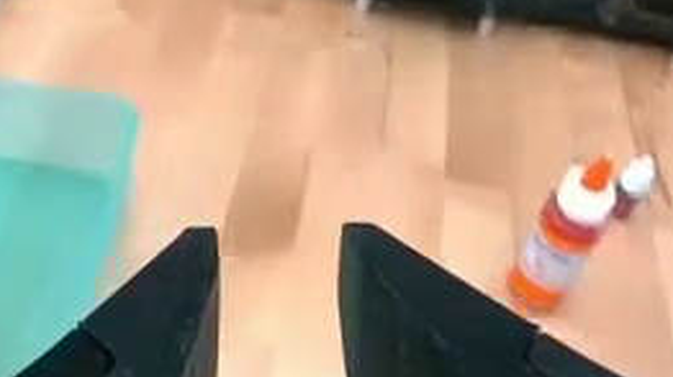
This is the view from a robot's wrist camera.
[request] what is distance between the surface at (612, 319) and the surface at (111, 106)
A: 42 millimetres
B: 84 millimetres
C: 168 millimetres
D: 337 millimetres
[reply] D
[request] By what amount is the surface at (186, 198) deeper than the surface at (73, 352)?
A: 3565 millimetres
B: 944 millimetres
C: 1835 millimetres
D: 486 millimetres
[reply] D
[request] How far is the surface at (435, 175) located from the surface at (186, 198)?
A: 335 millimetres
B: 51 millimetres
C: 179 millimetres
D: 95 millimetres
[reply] C
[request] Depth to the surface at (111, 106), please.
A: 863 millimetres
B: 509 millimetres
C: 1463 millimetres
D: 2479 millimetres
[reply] B
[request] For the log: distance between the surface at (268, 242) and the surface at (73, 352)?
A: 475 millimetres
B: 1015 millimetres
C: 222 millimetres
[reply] A
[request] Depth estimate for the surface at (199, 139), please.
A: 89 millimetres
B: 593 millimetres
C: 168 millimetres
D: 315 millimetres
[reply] B
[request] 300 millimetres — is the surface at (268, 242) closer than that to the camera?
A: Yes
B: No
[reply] B
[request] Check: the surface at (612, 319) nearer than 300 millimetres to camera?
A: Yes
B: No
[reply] B
